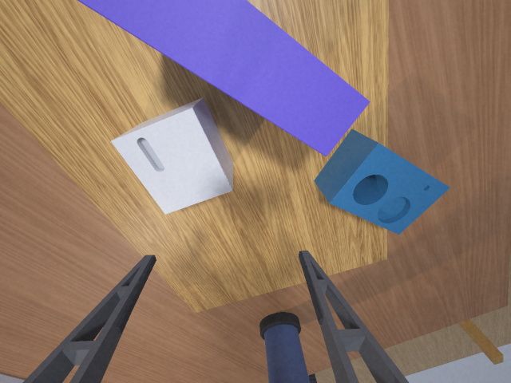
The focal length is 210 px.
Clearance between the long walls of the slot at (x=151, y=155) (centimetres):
1
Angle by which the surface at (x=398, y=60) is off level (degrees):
0
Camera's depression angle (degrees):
59
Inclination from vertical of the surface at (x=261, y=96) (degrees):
90
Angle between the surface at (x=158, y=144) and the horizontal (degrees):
0
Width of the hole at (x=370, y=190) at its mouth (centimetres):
4
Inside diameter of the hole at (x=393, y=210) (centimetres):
4
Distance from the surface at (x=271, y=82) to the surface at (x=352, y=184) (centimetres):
17
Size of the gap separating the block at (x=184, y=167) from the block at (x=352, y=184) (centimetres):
11
